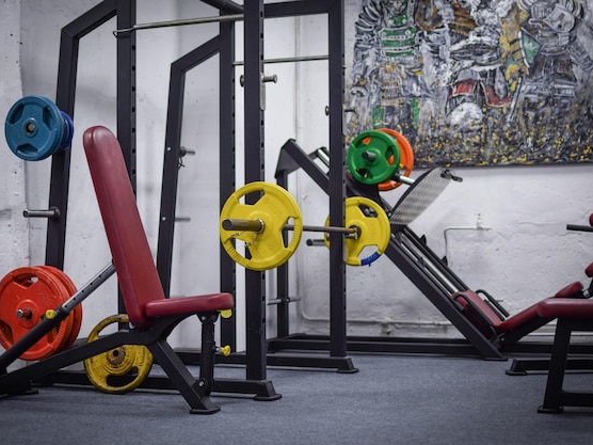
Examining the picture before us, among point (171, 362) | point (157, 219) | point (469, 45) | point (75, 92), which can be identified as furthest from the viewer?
point (469, 45)

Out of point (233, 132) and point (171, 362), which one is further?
point (233, 132)

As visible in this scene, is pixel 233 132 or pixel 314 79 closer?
pixel 233 132

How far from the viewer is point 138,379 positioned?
372cm

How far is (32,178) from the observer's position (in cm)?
421

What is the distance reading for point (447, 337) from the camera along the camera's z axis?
598 centimetres

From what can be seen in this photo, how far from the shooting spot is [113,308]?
188 inches

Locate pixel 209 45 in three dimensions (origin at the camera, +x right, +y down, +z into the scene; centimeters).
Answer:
(-49, -100, 476)

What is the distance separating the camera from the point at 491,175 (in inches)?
235

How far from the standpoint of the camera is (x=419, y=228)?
20.1ft

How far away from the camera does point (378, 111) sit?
6.22m

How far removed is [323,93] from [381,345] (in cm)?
208

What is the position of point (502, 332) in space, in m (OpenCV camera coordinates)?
(1.18, 0.63, 4.84)

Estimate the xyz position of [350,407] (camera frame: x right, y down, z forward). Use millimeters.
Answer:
(218, 747, 3421)

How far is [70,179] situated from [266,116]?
184 cm

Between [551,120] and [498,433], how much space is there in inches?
136

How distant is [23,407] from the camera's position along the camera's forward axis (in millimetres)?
3459

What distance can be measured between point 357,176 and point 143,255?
2.11m

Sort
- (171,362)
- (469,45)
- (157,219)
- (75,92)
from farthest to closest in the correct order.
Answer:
(469,45), (157,219), (75,92), (171,362)

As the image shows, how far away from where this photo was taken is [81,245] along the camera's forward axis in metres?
4.57

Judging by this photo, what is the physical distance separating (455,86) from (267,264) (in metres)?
3.04

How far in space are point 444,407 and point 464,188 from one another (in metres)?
2.87

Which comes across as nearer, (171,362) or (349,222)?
(171,362)
